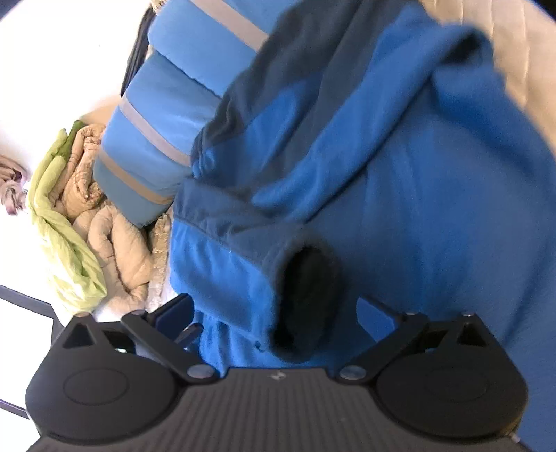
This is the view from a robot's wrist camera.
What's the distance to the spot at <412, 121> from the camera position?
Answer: About 16.4 centimetres.
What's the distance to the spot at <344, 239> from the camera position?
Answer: About 21.0 centimetres.
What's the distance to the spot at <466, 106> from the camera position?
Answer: About 11.7 centimetres.
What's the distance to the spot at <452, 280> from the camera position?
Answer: About 11.9 centimetres.
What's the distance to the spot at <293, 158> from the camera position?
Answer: About 31.7 centimetres.
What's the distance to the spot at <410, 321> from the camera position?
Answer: About 8.0 centimetres.
